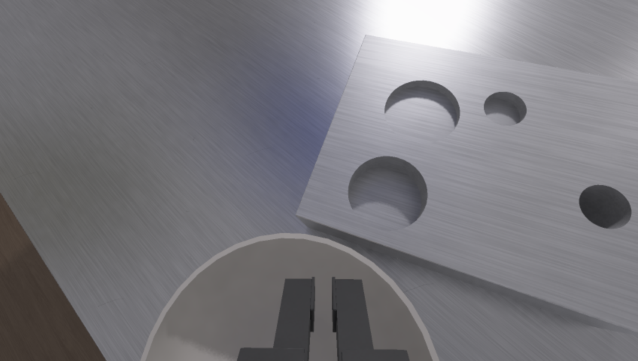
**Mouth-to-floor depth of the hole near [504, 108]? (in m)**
0.009 metres

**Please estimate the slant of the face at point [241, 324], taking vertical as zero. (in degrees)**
54 deg

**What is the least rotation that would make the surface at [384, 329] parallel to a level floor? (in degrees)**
46 deg

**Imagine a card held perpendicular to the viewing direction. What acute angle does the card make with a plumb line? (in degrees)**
70 deg

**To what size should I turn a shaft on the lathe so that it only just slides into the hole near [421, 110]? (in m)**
0.050 metres

